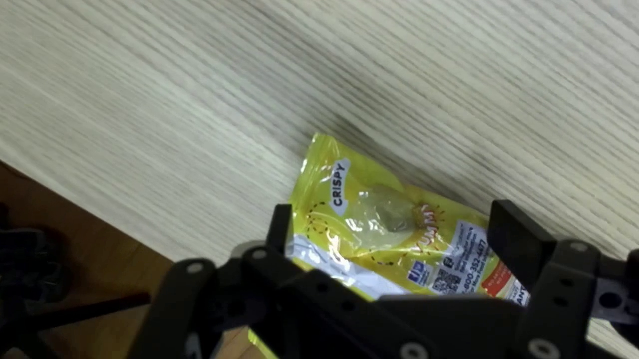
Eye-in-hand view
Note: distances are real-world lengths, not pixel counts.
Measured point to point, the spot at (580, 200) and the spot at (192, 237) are 20.7 cm apart.
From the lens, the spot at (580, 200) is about 18.1 cm away.
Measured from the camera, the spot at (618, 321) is 11.1 cm away.
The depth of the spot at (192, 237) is 21.1 cm.
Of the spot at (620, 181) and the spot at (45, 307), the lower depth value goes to the spot at (620, 181).
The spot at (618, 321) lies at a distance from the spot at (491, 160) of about 8.6 cm.
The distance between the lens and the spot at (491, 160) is 17.9 cm.
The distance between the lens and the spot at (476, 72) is 16.6 cm.
